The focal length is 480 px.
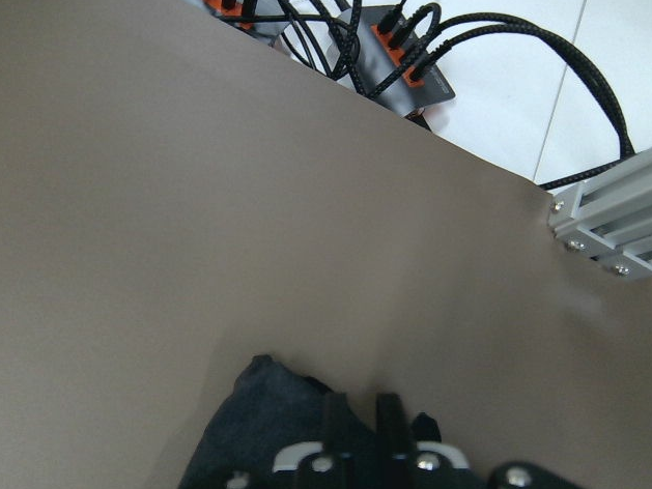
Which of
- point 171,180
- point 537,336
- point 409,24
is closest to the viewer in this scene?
point 171,180

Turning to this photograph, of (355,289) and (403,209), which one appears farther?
(403,209)

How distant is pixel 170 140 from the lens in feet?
0.829

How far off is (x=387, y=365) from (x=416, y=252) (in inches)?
2.56

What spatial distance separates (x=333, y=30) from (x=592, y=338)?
0.847ft

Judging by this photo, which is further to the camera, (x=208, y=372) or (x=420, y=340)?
(x=420, y=340)

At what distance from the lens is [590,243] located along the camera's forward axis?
282mm

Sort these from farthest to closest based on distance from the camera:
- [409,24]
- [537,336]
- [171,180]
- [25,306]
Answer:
[409,24], [537,336], [171,180], [25,306]

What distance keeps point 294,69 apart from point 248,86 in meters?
0.030

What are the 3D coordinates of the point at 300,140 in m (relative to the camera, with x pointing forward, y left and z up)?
(0.271, 0.015, 0.058)

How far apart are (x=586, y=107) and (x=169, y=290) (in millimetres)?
405

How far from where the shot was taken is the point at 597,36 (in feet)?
1.537

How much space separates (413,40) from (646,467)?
32.0 cm

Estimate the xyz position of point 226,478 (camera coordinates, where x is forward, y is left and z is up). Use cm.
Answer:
(12.2, 2.5, -5.9)

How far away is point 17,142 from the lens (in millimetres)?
233

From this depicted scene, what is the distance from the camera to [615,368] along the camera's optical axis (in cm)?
27.9

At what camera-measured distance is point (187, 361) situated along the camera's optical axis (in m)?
0.224

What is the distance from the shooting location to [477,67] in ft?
1.365

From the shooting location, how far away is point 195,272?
237 millimetres

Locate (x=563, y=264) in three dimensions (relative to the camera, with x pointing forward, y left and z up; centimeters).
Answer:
(29.1, -14.3, -1.2)

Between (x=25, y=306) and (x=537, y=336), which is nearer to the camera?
(x=25, y=306)

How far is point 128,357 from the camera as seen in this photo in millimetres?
218

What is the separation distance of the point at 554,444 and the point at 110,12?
33.4cm
